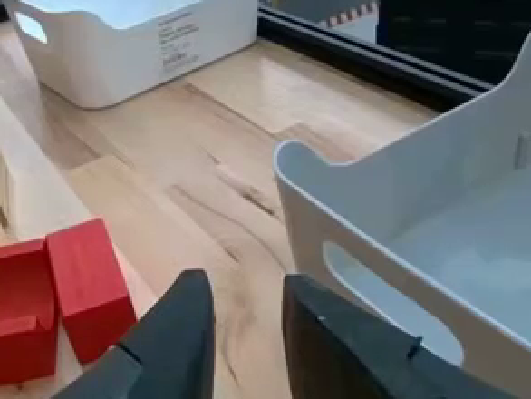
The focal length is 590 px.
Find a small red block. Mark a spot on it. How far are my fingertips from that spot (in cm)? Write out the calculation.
Where the fingertips would meet: pixel (250, 296), depth ≈ 10.9 cm
Small red block: pixel (98, 316), depth ≈ 25.0 cm
Forward = object depth - fingertip depth = 25.0 - 10.9 = 14.1 cm
Right of the fingertips ≈ -5.1 cm
Down from the fingertips ≈ 3.2 cm
Total distance = √(forward² + right² + down²) = √(14.1² + (-5.1)² + 3.2²) = 15.3 cm
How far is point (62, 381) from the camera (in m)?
0.254
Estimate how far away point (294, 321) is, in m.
0.100
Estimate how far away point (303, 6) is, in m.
3.032
